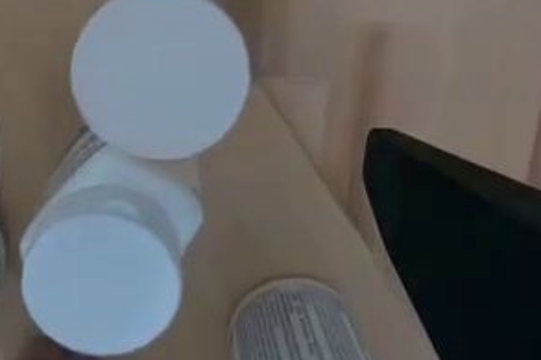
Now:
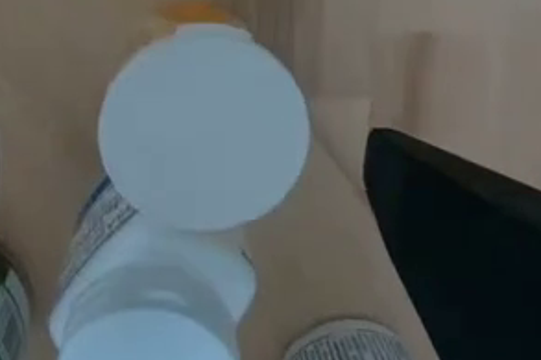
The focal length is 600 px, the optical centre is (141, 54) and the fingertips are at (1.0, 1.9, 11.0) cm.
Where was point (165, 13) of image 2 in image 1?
out of view
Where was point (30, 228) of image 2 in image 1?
[10, 177]
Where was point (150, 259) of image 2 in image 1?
[112, 182]
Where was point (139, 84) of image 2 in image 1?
[108, 28]
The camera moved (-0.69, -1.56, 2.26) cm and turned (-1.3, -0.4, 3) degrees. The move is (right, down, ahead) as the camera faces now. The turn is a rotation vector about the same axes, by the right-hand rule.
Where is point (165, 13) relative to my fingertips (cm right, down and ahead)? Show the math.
In image 1: out of view, so can't triangulate
Depth: about 18.2 cm
Right of the camera = (x - centre x) * depth / focal length = (165 - 141) * 18.2 / 600 = 0.7 cm
Down from the camera = (y - centre y) * depth / focal length = (13 - 54) * 18.2 / 600 = -1.2 cm
From the fingertips = (right, down, depth) - fingertips = (0.7, -1.2, 18.2) - (1.0, 1.9, 11.0) = (-0.3, -3.1, 7.2) cm
Between the fingers? no
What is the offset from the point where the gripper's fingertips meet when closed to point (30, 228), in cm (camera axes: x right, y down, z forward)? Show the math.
In image 1: (10, 177)
Lens distortion: small
Without the rotation = (10, 177) rotated by (1.3, 0.4, -3) degrees = (21, 169)
Parallax in y = 169 - 228 = -59 px
Pixels from centre = 169 - 54 = 115 px
Depth = (focal length * move down - pixels from centre * move ahead) / parallax = (600 * (-1.56) - 115 * 2.26) / (-59) = (-936 - 259.9) / (-59) = -1195.9 / (-59) = 20.3 cm
Right of the camera = (x - centre x) * depth / focal length = (30 - 141) * 20.3 / 600 = -3.8 cm
Down from the camera = (y - centre y) * depth / focal length = (228 - 54) * 20.3 / 600 = 5.9 cm
From the fingertips = (right, down, depth) - fingertips = (-3.8, 5.9, 20.3) - (1.0, 1.9, 11.0) = (-4.8, 4.0, 9.3) cm
Between the fingers? no
